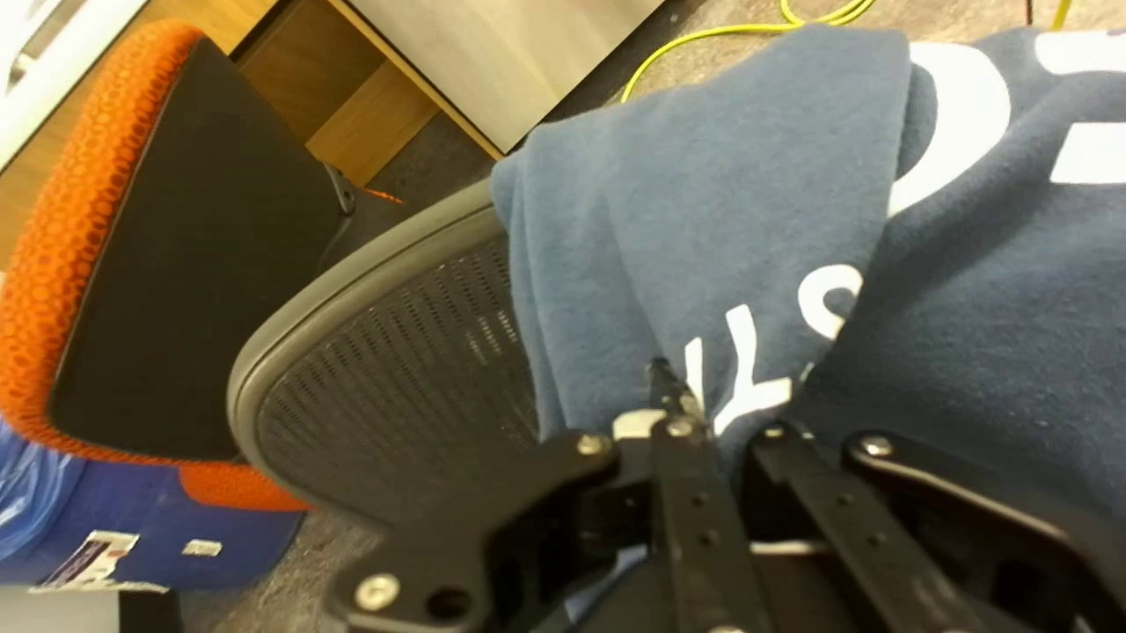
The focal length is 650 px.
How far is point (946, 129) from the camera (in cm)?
13.8
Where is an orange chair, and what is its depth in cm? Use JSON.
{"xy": [98, 246], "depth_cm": 57.3}
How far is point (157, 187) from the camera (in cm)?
62.8
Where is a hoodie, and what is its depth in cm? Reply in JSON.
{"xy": [730, 193], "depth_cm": 15.3}
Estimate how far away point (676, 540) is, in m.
0.088
